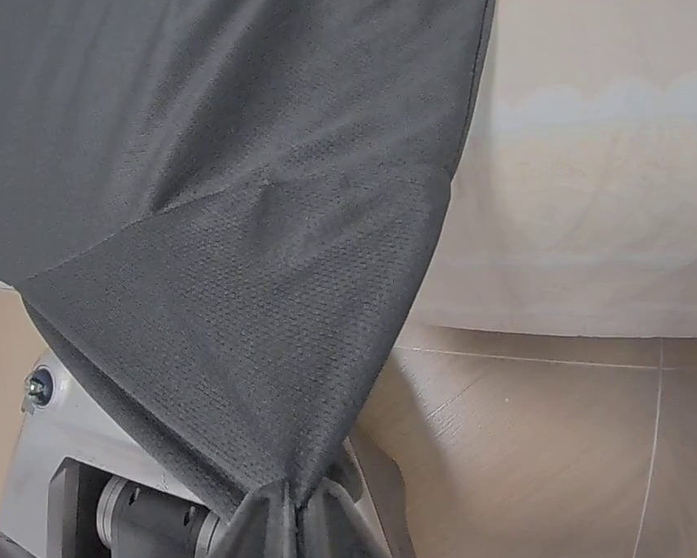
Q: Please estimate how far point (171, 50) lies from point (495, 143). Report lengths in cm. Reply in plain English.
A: The vector from point (171, 50) to point (495, 143) has a length of 18.2 cm.
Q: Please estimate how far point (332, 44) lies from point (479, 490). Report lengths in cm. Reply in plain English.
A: The vector from point (332, 44) to point (479, 490) has a length of 50.1 cm.
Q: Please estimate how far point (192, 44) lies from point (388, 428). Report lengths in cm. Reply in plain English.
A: The vector from point (192, 44) to point (388, 428) has a length of 48.0 cm.
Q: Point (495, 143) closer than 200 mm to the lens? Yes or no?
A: yes
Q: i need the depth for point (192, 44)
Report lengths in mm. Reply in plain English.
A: From the lens, point (192, 44) is about 204 mm away.
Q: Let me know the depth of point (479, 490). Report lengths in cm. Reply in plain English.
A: The z-distance from the camera to point (479, 490) is 48.4 cm.
